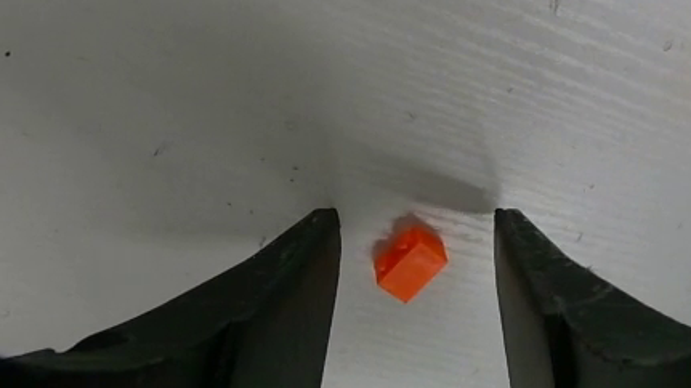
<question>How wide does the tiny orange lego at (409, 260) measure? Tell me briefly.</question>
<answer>Maybe 1.8 centimeters.</answer>
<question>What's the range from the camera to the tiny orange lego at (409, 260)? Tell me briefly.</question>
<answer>Maybe 15.1 centimeters.</answer>
